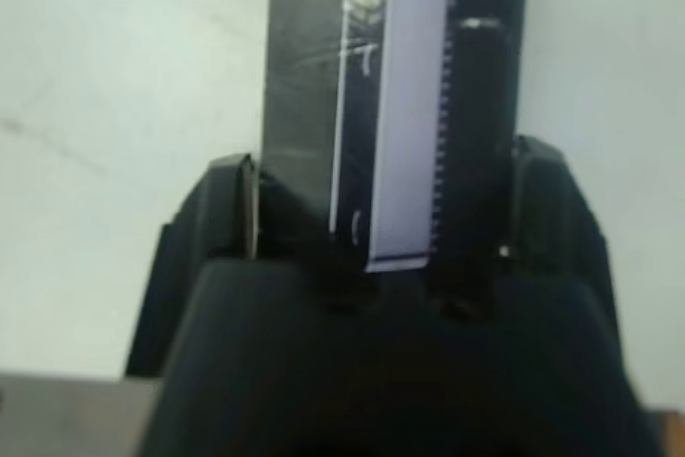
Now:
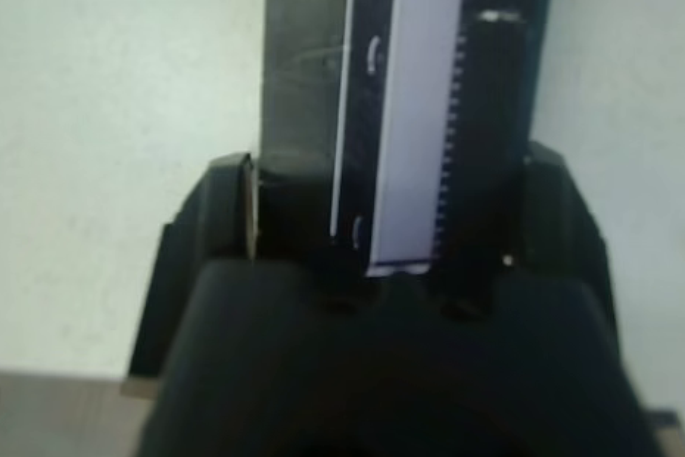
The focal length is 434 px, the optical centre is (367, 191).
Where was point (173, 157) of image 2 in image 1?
out of view
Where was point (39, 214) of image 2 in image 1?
out of view
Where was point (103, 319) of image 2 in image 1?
out of view
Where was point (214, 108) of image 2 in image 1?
out of view
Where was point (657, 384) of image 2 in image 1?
out of view
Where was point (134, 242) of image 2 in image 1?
out of view
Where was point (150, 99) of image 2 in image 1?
out of view
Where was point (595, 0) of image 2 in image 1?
out of view
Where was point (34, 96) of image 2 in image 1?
out of view
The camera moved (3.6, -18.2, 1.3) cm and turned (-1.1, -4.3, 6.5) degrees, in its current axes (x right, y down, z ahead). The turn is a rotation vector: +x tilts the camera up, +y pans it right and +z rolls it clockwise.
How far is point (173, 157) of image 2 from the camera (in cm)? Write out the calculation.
Match in image 1: out of view, so can't triangulate
Depth by eye ≈ 13.2 cm
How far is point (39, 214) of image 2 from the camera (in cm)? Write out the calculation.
Match in image 1: out of view, so can't triangulate
Depth by eye ≈ 13.4 cm
